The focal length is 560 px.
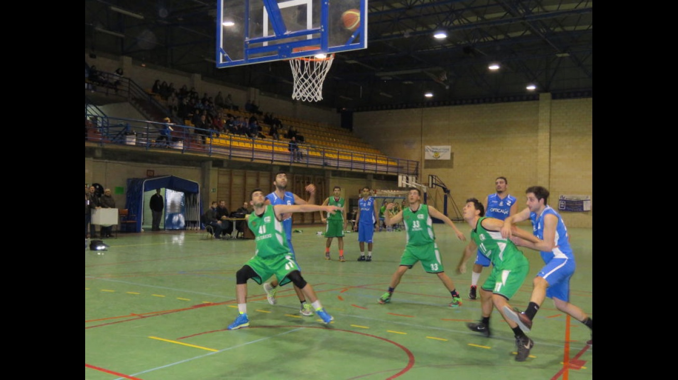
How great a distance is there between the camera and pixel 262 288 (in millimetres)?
10055

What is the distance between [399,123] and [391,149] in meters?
1.94

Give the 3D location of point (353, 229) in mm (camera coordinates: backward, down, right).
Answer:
(-28844, 2058, 762)

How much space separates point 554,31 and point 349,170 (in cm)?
1345

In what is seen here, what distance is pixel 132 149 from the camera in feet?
72.9

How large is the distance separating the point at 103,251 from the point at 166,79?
1708 centimetres

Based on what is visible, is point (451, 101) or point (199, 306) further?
point (451, 101)

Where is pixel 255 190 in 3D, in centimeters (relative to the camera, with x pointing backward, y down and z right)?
(-737, 1, -110)

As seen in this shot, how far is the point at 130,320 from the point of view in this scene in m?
7.20

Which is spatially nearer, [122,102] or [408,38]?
[122,102]

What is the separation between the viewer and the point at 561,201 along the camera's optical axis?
3444cm

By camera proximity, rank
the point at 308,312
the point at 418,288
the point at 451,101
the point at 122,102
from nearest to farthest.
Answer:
the point at 308,312, the point at 418,288, the point at 122,102, the point at 451,101

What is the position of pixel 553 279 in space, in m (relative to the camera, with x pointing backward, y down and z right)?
(-5.96, 0.95, 2.28)

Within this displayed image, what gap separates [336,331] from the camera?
22.2 feet

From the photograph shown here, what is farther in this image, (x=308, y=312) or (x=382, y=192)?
(x=382, y=192)

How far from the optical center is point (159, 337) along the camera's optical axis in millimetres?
6391

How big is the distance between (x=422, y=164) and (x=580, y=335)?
107ft

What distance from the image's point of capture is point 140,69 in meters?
29.1

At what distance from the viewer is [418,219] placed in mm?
8719

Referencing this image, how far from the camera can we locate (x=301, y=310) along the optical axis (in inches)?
305

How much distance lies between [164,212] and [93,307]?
18984mm

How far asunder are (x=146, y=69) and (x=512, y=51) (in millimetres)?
20565

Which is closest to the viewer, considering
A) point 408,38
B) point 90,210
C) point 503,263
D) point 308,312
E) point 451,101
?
point 503,263
